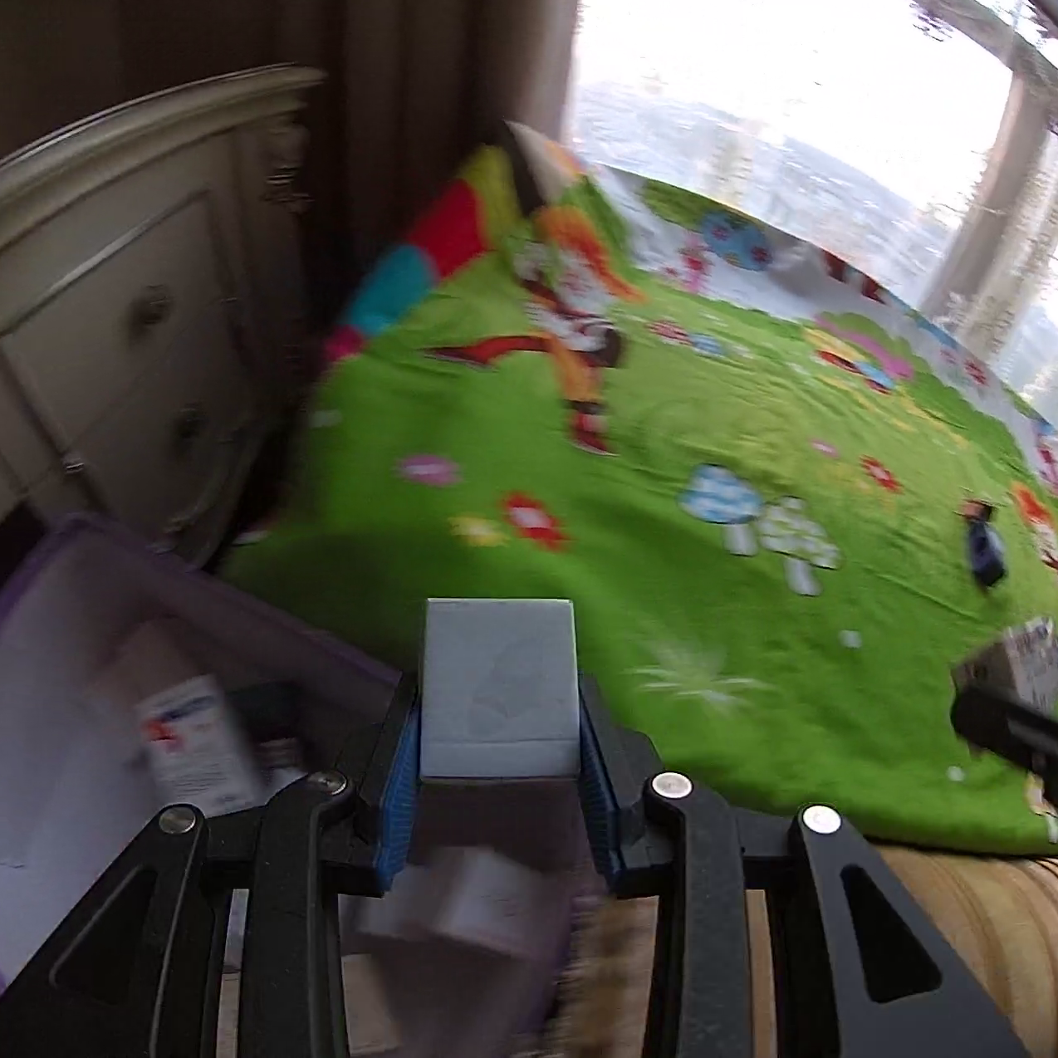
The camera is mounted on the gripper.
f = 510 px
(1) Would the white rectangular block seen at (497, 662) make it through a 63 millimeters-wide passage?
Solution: Yep.
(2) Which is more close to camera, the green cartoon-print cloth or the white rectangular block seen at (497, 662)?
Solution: The white rectangular block.
